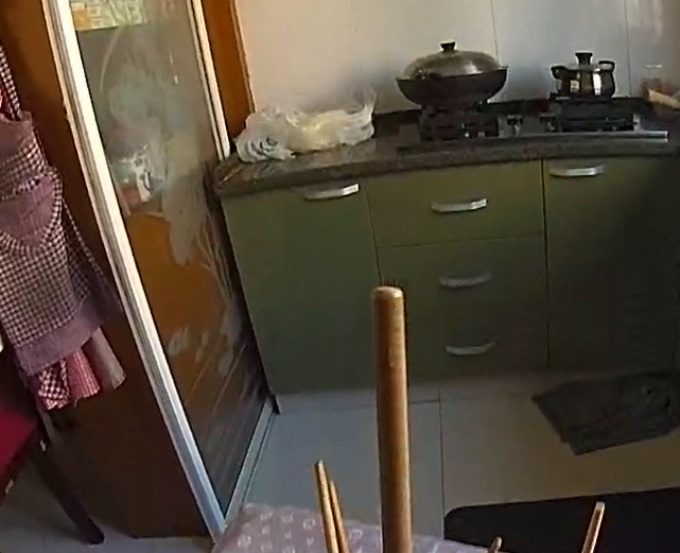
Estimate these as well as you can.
measured depth of the surface at (x=458, y=433) - 1.85m
measured depth of the surface at (x=106, y=119) - 1.30m
measured depth of the surface at (x=532, y=235) - 1.75m
measured depth of the surface at (x=131, y=265) - 1.28m
measured depth of the surface at (x=47, y=331) - 1.28m
measured depth of the surface at (x=422, y=126) - 1.90m
camera range to the surface at (x=106, y=498) - 1.63m
